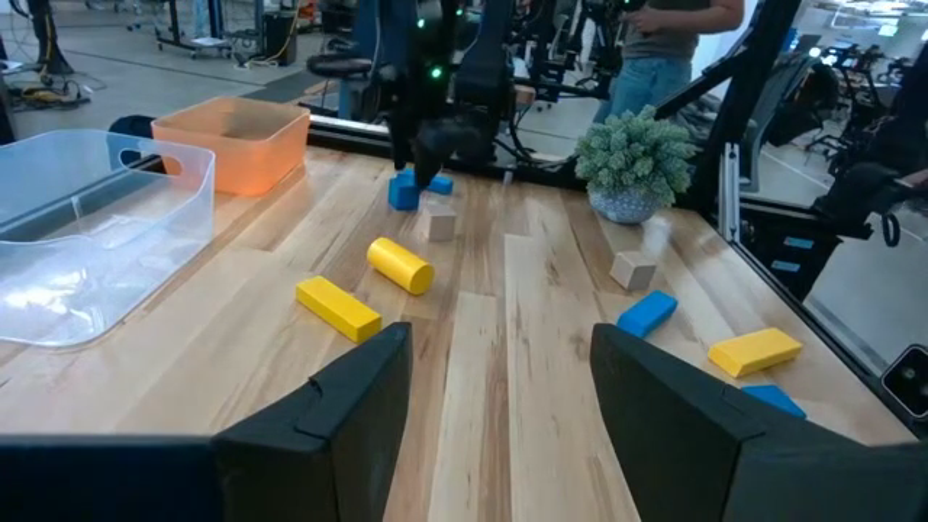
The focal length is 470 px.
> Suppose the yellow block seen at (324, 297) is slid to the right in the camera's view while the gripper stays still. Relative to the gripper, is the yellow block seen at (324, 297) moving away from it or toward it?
toward it
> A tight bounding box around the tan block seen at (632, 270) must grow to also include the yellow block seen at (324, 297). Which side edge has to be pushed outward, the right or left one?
left
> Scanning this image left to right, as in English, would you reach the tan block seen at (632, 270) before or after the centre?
after
